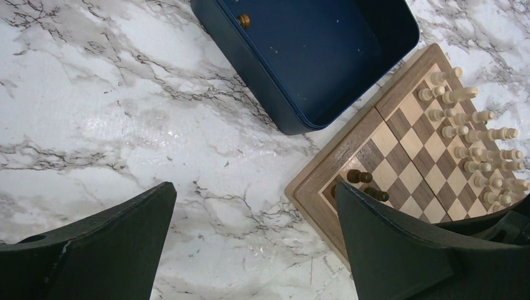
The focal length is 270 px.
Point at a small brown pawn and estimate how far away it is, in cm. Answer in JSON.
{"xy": [355, 176], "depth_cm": 29.2}
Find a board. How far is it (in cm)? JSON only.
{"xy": [389, 144], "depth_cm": 32.1}
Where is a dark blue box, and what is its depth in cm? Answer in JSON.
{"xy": [317, 47], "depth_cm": 31.6}
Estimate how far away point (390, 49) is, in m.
0.335
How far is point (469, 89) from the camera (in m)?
0.324
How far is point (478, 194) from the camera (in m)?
0.378
